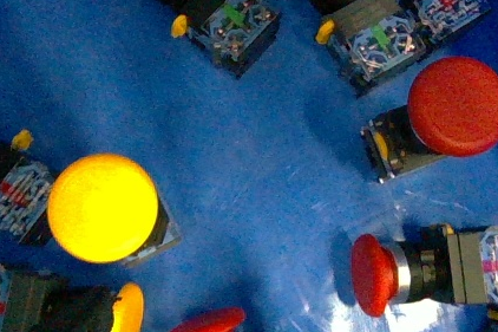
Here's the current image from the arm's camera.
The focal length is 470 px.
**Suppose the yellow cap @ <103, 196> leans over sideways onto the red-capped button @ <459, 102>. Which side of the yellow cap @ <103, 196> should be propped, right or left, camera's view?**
right

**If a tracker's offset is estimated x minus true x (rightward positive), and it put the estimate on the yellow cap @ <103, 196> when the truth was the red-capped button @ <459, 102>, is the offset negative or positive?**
negative

